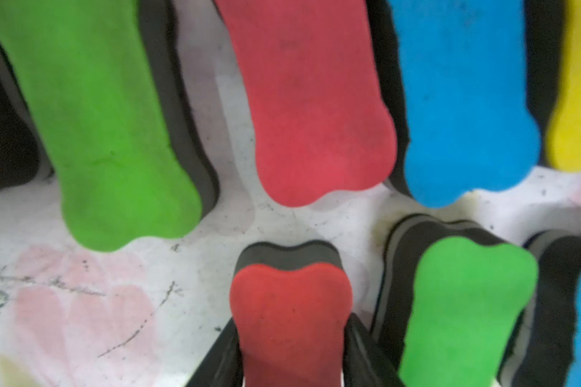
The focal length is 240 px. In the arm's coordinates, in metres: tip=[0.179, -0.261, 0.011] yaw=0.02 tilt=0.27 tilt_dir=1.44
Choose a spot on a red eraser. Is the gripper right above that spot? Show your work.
Red eraser: at (290, 309)
Going straight down, the gripper lands at: (294, 328)
Offset right in the image ~ -0.002 m
Offset up in the image ~ 0.021 m
Image right, in the arm's axes = (cos(yaw), sin(yaw)) = (cos(0.02), sin(0.02)) = (1.000, 0.020)
Image up, in the arm's axes = (-sin(yaw), cos(yaw)) = (-0.020, 1.000)
Move = offset right * image right + offset up * image up = -0.002 * (1.000, 0.020) + 0.021 * (-0.020, 1.000) = (-0.002, 0.021) m
Target = tip + move = (0.179, -0.261) + (-0.002, 0.021) = (0.177, -0.240) m
Distance to move = sqrt((-0.002)**2 + 0.021**2) = 0.021 m
Lined up (within 0.02 m)? 0.021 >= 0.02, so no
